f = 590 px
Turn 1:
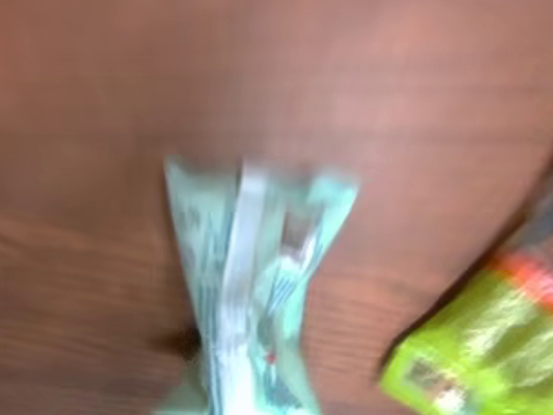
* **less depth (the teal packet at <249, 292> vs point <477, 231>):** the teal packet at <249, 292>
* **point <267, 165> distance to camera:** 0.286 m
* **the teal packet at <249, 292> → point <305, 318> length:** 0.052 m
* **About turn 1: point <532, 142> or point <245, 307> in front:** point <245, 307>
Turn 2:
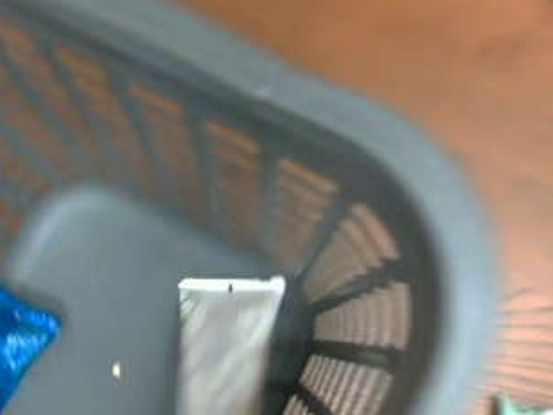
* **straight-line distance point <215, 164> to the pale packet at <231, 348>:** 0.188 m
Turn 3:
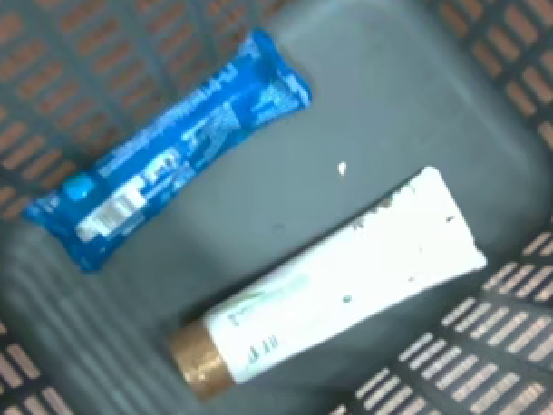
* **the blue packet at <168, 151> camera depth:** 0.378 m
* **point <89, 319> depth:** 0.397 m
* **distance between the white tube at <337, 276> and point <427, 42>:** 0.181 m
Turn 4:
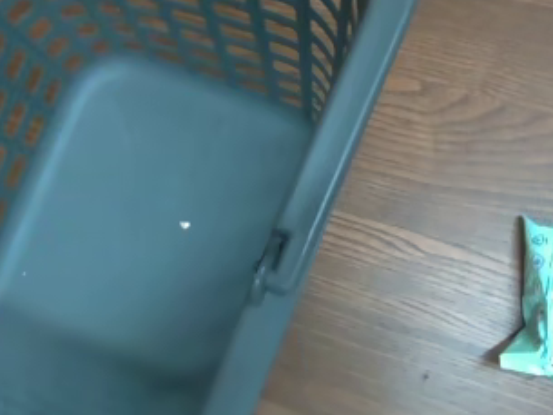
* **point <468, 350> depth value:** 0.440 m
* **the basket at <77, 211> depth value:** 0.482 m
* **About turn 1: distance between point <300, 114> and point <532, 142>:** 0.119 m
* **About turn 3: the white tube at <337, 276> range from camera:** 0.376 m
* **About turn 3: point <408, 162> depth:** 0.413 m
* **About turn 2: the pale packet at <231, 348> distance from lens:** 0.423 m
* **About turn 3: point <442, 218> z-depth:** 0.391 m
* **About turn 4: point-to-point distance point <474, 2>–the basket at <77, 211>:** 0.369 m
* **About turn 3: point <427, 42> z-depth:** 0.423 m
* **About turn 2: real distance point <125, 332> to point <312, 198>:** 0.230 m
